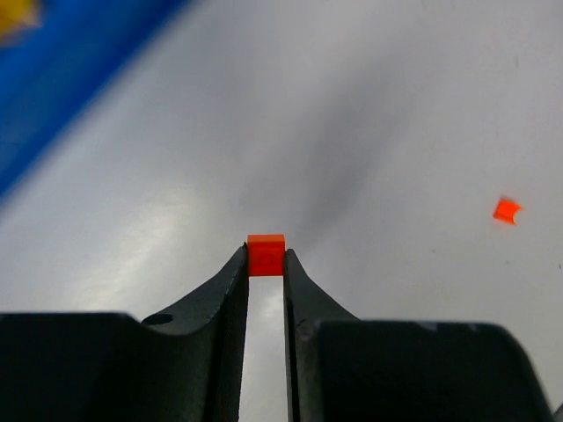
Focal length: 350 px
The surface at (122, 398) and the surface at (230, 284): how much farther off is the second one in centimetres? Roughly is fine.
6 centimetres
How far into the scene is the surface at (280, 153), counting from the camera in centimetres? Roughly is fine.
25 centimetres
I want to know how far the surface at (164, 357) is from the camera. Use centimetres. Roughly is fine.
5 centimetres
distance camera the surface at (541, 174)
Use centimetres. Roughly is fine.
28 centimetres
